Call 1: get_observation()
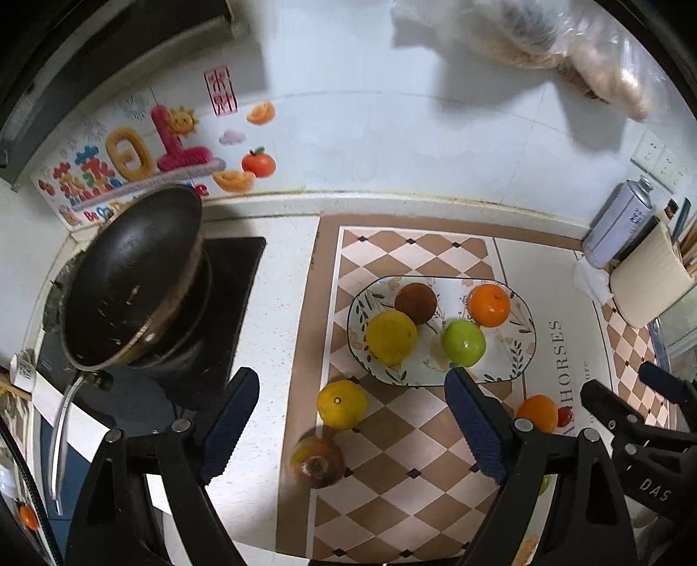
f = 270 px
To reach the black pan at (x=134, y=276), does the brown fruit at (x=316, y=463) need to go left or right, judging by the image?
Left
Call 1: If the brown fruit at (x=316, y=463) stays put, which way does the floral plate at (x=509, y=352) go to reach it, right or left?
Left
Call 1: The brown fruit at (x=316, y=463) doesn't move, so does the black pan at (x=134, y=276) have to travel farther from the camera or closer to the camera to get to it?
Closer
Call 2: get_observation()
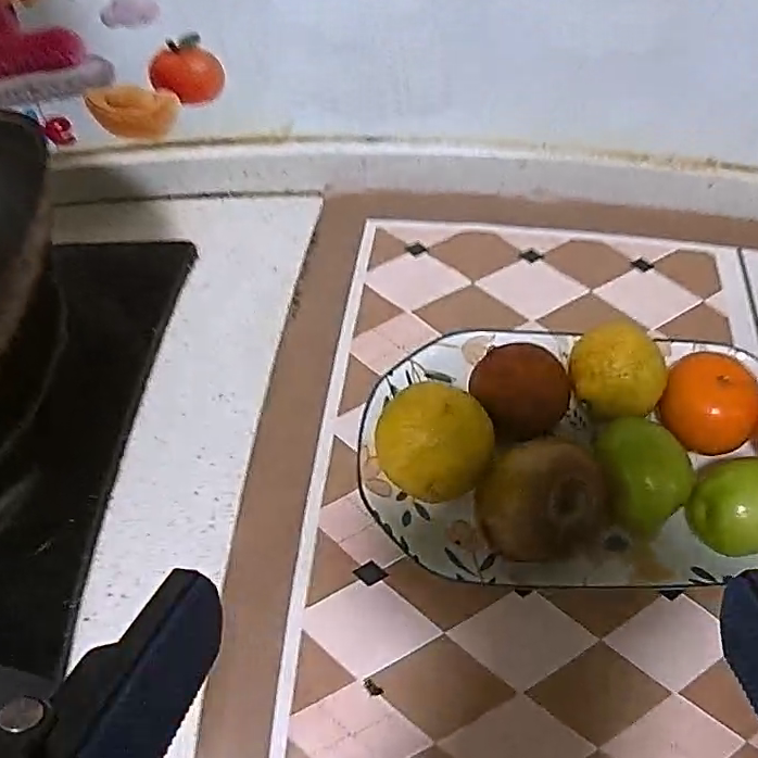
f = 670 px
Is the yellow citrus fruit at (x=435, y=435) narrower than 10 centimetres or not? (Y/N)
Y
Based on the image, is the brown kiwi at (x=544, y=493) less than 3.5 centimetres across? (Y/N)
N
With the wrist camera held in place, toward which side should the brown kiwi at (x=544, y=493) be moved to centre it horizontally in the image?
Left
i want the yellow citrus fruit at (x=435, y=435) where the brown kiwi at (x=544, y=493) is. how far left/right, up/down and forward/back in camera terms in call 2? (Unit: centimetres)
Right by 5.2 centimetres, down by 2.7 centimetres and back by 1.7 centimetres
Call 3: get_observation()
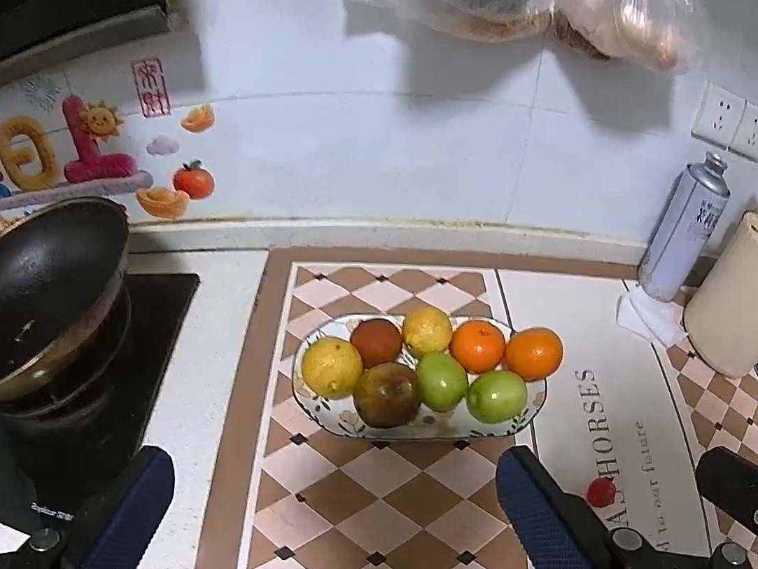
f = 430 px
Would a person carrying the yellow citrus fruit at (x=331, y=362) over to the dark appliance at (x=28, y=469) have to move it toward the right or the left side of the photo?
Left
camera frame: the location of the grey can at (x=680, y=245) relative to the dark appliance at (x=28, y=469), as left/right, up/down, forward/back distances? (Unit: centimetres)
Right by 86.9 centimetres, up by 28.9 centimetres and forward by 6.6 centimetres
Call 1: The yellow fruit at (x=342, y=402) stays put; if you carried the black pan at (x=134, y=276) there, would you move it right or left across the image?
Right
